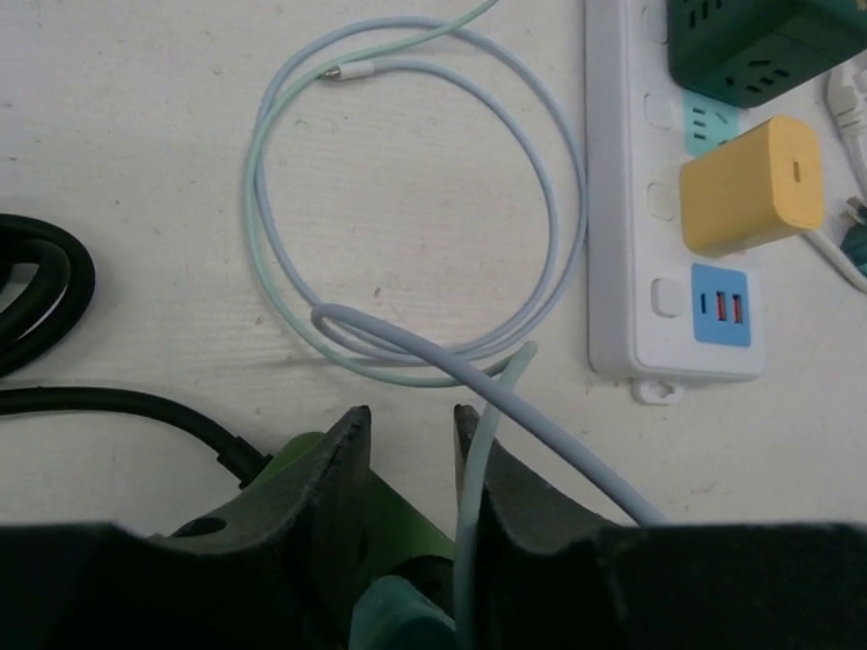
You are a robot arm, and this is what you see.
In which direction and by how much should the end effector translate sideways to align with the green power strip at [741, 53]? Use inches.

Right: 5.0 in.

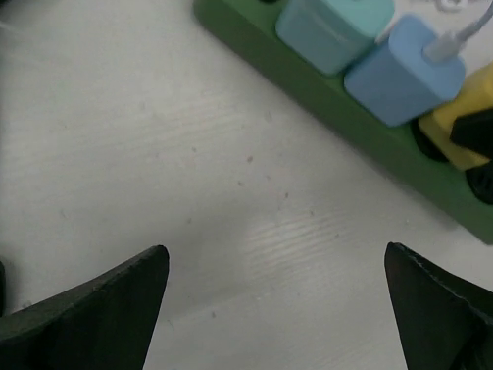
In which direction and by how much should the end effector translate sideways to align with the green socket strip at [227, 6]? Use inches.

Left: 1.0 in.

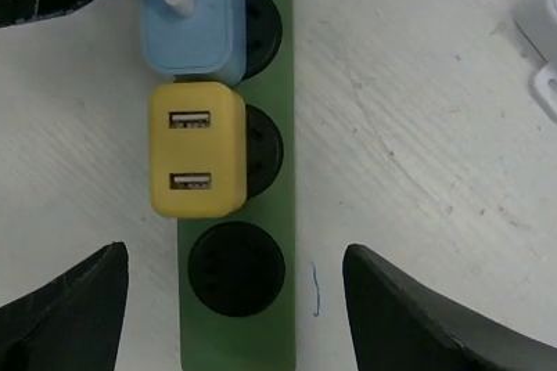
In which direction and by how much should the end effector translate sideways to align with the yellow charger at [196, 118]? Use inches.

Left: 0.4 in.

